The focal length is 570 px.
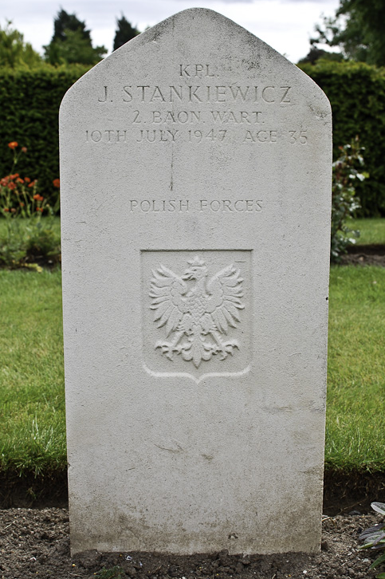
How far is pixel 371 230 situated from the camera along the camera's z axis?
9172 millimetres

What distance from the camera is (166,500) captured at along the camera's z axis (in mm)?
2439

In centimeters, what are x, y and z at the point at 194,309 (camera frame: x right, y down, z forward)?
(1, 8, 236)

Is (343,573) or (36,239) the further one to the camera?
(36,239)

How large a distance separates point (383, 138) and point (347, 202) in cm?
404

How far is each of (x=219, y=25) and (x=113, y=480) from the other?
1880mm

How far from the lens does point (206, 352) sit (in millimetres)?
2357

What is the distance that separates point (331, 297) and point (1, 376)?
3264 millimetres

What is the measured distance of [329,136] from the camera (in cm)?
220

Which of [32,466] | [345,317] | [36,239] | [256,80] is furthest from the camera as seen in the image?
[36,239]

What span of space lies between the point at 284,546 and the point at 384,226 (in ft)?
26.2

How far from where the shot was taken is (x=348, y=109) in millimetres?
10578

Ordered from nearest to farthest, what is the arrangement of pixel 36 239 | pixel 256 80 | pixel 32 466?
pixel 256 80, pixel 32 466, pixel 36 239

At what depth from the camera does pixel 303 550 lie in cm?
250

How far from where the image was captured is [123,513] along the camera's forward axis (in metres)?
2.45

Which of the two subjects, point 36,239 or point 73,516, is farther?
point 36,239

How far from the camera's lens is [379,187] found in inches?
428

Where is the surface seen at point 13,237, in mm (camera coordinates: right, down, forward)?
(-2257, -660, 7168)

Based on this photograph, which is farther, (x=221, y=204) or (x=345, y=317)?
(x=345, y=317)

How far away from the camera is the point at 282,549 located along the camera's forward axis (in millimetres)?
2492

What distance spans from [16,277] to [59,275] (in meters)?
0.47

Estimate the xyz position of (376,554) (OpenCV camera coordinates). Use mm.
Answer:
(794, 1143, 2445)

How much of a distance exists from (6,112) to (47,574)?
10.3m
